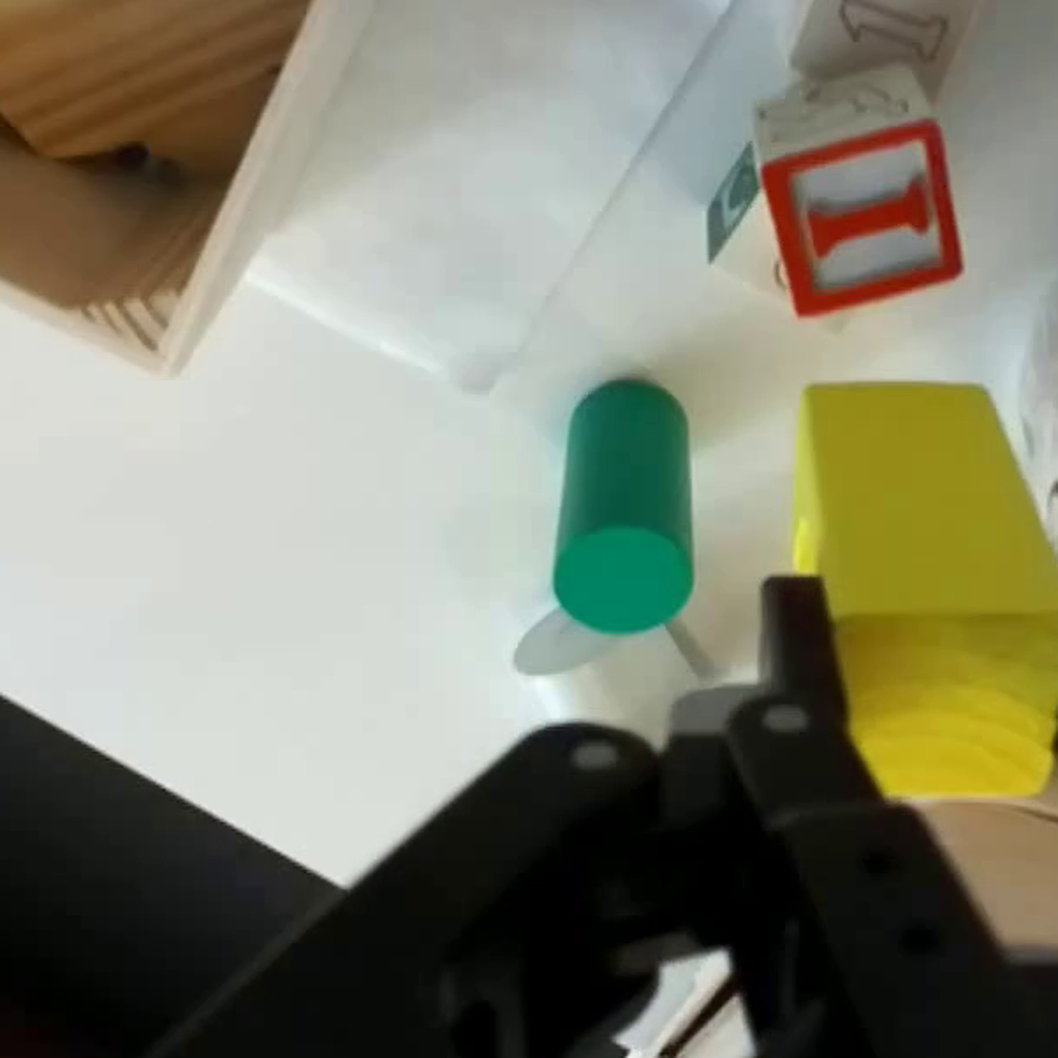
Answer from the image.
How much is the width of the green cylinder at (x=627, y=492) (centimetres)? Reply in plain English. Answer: A grasp on the green cylinder at (x=627, y=492) requires a jaw opening of about 2.7 cm.
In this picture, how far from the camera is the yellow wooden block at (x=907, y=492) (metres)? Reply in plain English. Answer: From the viewpoint of this photo, the yellow wooden block at (x=907, y=492) is 0.174 m away.
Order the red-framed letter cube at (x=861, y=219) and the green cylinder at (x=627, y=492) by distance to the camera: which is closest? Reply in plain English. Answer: Of the red-framed letter cube at (x=861, y=219) and the green cylinder at (x=627, y=492), the lower depth value goes to the red-framed letter cube.
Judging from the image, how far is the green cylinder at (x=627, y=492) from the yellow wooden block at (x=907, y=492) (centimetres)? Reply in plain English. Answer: Measured point to point, the green cylinder at (x=627, y=492) and the yellow wooden block at (x=907, y=492) are 9.6 cm apart.
